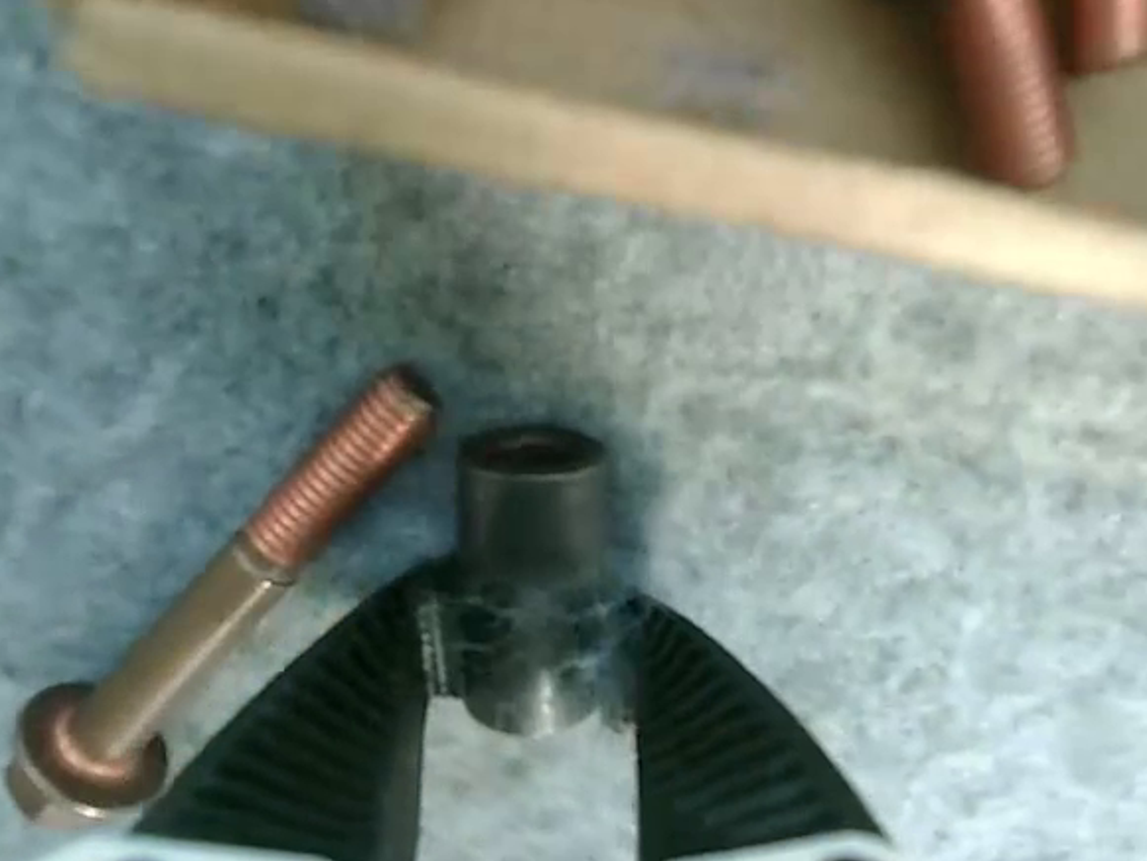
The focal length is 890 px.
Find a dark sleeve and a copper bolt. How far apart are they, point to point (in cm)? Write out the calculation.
Dark sleeve: at (530, 540), depth ≈ 9.9 cm
Copper bolt: at (239, 585), depth ≈ 10.8 cm
Offset in the image plane ≈ 3.6 cm
Depth offset = 10.8 - 9.9 = 0.9 cm
Straight-line distance = √(offset in the image plane² + depth offset²) = √(3.6² + 0.9²) = 3.7 cm
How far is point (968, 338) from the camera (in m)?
0.10
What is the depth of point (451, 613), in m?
0.10
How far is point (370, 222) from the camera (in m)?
0.10
